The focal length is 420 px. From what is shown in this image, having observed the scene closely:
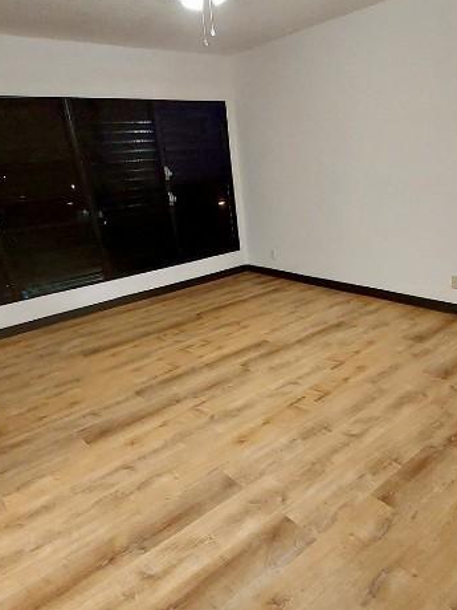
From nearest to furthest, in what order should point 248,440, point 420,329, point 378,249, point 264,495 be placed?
point 264,495
point 248,440
point 420,329
point 378,249

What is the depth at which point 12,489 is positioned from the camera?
2.10 metres

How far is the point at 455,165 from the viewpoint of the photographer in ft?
10.8

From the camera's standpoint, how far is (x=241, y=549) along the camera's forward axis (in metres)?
1.50

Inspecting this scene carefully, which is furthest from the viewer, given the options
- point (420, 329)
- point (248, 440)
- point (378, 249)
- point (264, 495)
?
point (378, 249)

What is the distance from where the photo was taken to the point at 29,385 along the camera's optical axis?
10.6 feet

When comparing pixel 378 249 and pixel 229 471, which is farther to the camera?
pixel 378 249

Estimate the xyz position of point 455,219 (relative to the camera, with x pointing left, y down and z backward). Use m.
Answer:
(-1.83, -0.66, -3.33)

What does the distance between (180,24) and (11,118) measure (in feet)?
5.40

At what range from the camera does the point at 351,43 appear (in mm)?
3858

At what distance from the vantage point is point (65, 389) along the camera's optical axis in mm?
3104

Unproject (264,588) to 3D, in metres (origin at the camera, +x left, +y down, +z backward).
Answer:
(-0.12, 1.00, -1.33)

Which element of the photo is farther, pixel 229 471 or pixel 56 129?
pixel 56 129

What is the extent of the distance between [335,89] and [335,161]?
1.89 feet

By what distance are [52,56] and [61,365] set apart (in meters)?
2.70

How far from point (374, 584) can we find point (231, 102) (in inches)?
204

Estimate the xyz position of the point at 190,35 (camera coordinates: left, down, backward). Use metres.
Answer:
(0.28, -2.29, -4.22)

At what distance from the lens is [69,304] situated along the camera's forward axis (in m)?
4.55

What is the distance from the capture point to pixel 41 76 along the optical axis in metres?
4.27

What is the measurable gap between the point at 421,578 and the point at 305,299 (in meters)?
3.26

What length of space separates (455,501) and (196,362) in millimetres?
2089

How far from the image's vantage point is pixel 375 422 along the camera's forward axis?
7.06 ft

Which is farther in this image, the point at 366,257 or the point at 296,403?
the point at 366,257
